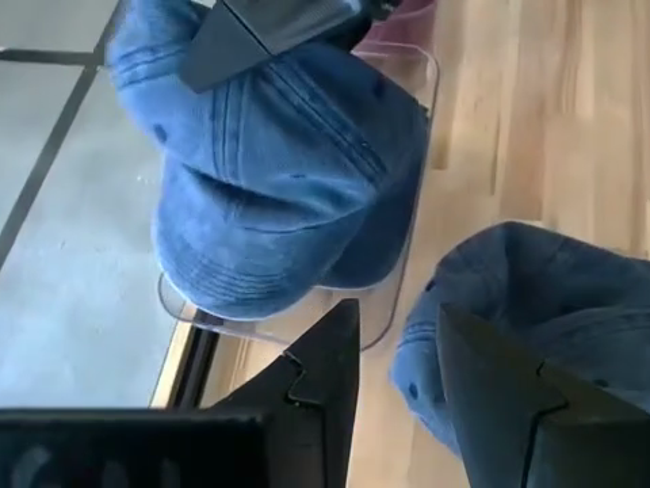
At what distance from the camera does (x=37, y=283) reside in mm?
1524

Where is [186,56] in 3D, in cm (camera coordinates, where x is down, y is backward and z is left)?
(-7.2, -17.3, 5.3)

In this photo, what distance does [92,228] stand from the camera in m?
1.558

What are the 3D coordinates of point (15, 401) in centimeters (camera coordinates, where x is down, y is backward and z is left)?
(46.8, -137.6, 91.1)

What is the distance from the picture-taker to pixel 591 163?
1.296 ft

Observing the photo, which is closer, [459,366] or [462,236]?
[459,366]

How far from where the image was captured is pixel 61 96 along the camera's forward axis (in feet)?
6.094

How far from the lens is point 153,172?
5.210 ft

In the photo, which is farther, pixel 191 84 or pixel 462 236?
pixel 462 236

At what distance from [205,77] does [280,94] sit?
0.028 metres

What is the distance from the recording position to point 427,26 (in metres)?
0.487

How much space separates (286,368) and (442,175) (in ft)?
1.267

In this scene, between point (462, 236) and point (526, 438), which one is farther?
point (462, 236)

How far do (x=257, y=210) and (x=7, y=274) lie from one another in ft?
5.658

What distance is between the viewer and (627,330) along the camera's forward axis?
0.264 metres

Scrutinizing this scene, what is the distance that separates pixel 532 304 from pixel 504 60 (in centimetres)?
29.2

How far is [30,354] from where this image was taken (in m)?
1.425
